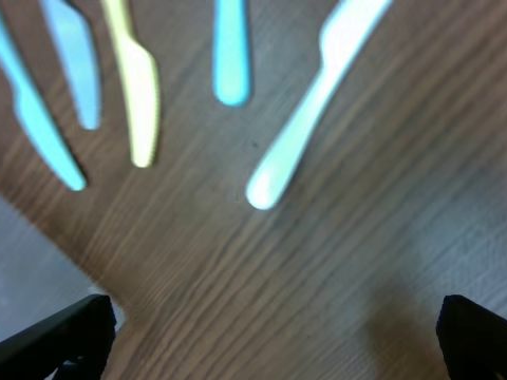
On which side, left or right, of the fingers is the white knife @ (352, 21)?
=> Right, judging by the image.
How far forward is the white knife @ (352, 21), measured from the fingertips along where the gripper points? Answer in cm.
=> Approx. 14.3 centimeters.
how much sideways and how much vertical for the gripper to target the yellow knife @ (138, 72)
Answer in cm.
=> 8.6 centimeters to the left and 4.8 centimeters up.
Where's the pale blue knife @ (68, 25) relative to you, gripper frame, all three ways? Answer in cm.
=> 13.4 centimeters to the left, 7.6 centimeters up and 17.4 centimeters forward, gripper frame.
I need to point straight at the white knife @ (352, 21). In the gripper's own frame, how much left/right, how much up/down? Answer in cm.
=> In the gripper's own frame, pointing the fingers straight at the white knife @ (352, 21) calls for a shift of 4.5 centimeters to the right and 7.7 centimeters up.
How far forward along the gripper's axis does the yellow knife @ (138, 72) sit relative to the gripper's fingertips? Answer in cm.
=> 15.9 centimeters along the approach axis.
